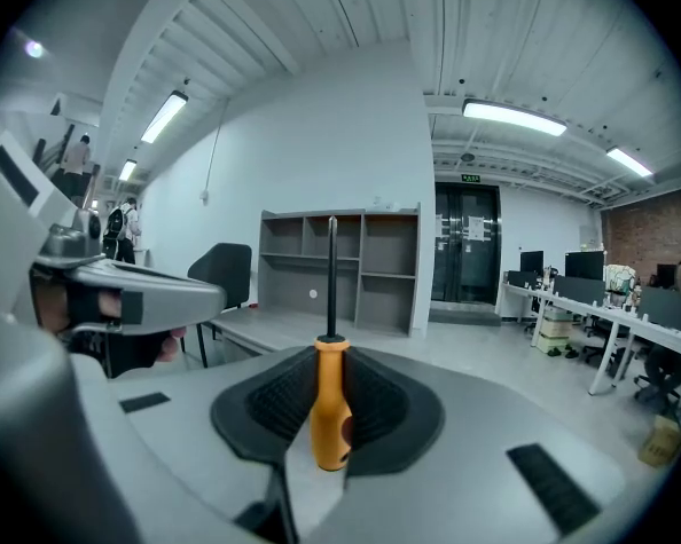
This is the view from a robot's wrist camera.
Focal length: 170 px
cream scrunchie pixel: no cream scrunchie visible
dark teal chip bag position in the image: not found
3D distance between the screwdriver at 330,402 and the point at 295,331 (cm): 69.8
